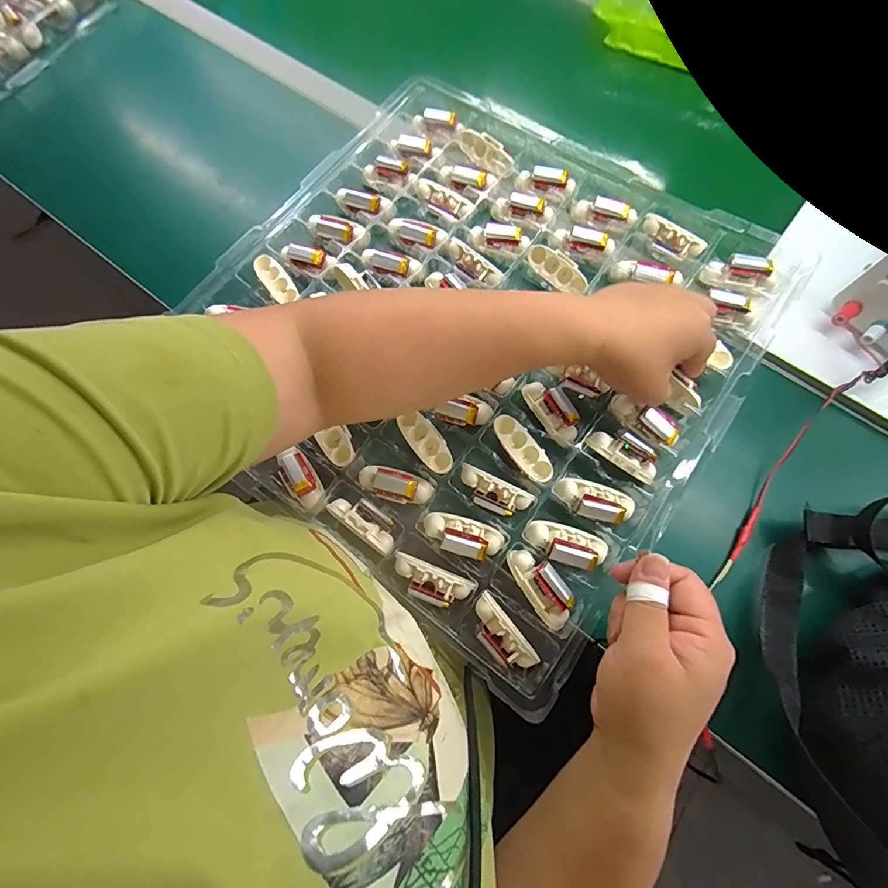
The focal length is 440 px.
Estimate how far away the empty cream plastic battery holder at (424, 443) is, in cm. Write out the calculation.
Edge pixels: (406, 415), (449, 472)
Physical size ≈ 6.1 cm
Size in pixels = √((449 − 406)² + (472 − 415)²) = 71 px
Depth = focal length × physical size / size in pixels = 440 × 6.1 / 71 = 37.8 cm
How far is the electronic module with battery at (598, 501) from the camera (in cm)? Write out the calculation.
Edge pixels: (552, 488), (632, 514)
Physical size ≈ 6.8 cm
Size in pixels = √((632 − 552)² + (514 − 488)²) = 84 px
Depth = focal length × physical size / size in pixels = 440 × 6.8 / 84 = 35.6 cm
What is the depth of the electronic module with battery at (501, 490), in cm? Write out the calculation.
Edge pixels: (460, 470), (532, 504)
Physical size ≈ 6.5 cm
Size in pixels = √((532 − 460)² + (504 − 470)²) = 80 px
Depth = focal length × physical size / size in pixels = 440 × 6.5 / 80 = 35.8 cm
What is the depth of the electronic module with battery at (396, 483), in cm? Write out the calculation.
Edge pixels: (358, 476), (433, 494)
Physical size ≈ 6.4 cm
Size in pixels = √((433 − 358)² + (494 − 476)²) = 77 px
Depth = focal length × physical size / size in pixels = 440 × 6.4 / 77 = 36.6 cm
